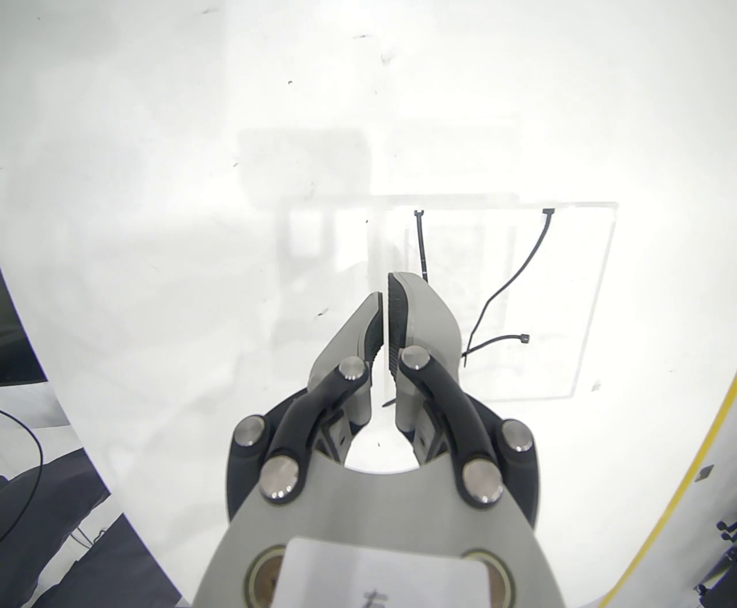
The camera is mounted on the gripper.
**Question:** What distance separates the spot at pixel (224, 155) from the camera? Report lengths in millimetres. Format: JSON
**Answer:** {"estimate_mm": 143}

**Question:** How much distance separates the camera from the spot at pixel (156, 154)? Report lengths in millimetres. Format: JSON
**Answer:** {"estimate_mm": 139}

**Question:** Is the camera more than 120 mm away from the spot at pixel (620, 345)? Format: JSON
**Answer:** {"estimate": true}

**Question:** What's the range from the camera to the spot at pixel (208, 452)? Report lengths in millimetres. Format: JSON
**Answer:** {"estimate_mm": 205}

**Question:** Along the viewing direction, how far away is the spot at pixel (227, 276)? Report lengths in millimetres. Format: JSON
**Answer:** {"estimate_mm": 164}

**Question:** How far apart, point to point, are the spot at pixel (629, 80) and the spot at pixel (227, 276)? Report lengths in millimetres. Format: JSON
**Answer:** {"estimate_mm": 263}

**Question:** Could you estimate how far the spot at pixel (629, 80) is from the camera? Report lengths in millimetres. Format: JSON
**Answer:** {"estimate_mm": 147}

